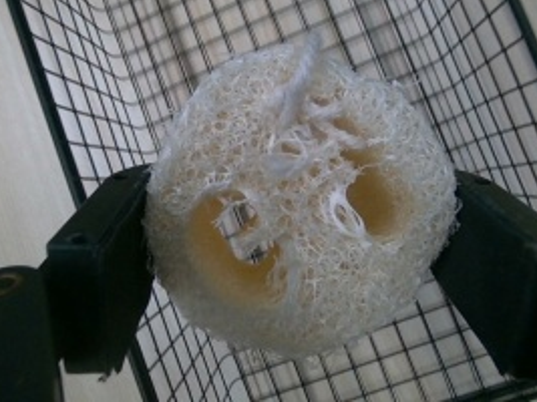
[INFO] required jaw opening for the loofah sponge at column 300, row 216: 5.0 cm
